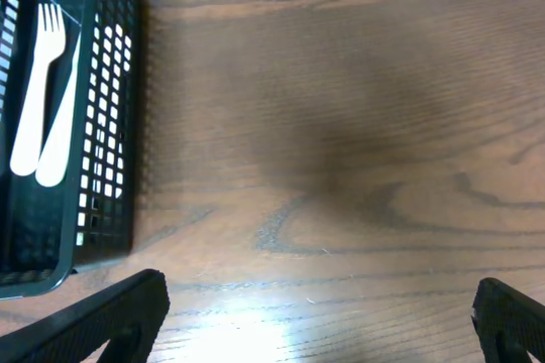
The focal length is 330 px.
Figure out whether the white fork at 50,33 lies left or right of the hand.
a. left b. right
a. left

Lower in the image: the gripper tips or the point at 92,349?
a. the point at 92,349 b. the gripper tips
a. the point at 92,349

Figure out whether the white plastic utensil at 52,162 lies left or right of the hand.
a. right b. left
b. left

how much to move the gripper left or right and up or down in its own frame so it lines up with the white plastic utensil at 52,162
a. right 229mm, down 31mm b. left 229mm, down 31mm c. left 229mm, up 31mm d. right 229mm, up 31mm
b. left 229mm, down 31mm

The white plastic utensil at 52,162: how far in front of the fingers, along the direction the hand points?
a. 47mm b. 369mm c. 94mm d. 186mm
d. 186mm

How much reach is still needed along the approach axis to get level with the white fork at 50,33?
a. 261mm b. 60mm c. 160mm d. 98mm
a. 261mm

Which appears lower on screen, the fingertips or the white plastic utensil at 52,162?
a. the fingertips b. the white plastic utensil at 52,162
a. the fingertips

